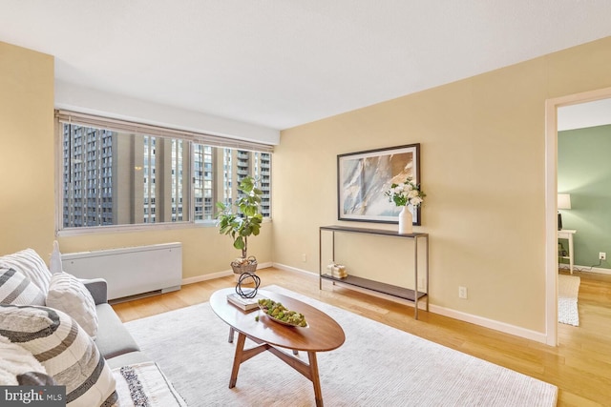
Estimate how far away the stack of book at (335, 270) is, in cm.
376.0
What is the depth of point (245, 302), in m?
2.12
